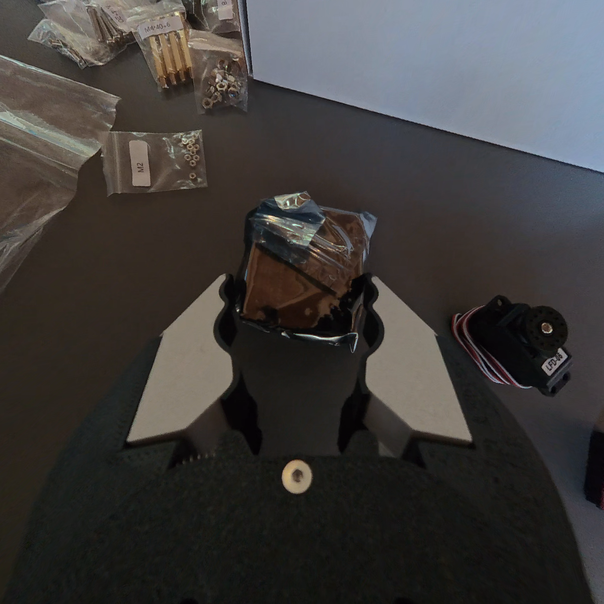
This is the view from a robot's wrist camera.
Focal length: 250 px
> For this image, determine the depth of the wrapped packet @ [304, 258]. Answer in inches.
~5.2 in
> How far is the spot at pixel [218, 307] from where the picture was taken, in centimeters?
~10.4 cm
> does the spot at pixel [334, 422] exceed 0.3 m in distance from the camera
no
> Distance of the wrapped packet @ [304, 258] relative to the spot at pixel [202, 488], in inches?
~4.1 in
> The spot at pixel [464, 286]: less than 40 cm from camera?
yes
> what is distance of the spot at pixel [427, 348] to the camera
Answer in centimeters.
~8.4 cm
